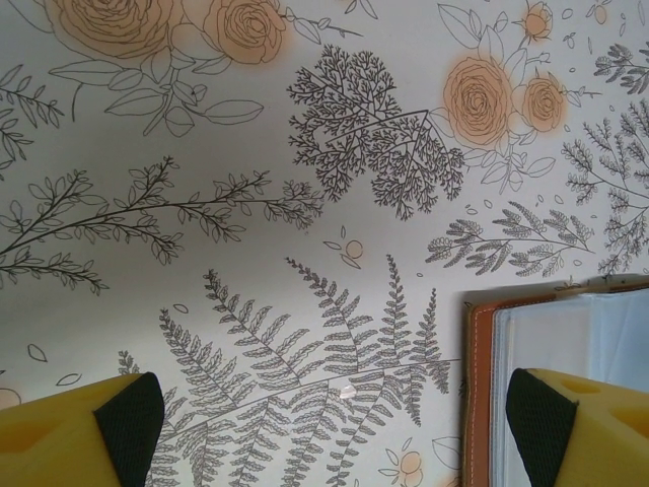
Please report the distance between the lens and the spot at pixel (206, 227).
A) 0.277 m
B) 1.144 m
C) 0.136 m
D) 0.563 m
C
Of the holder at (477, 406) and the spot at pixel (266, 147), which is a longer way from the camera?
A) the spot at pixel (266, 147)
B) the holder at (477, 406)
B
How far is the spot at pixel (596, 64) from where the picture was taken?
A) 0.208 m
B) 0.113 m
A
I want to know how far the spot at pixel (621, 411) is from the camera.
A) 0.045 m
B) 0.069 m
B
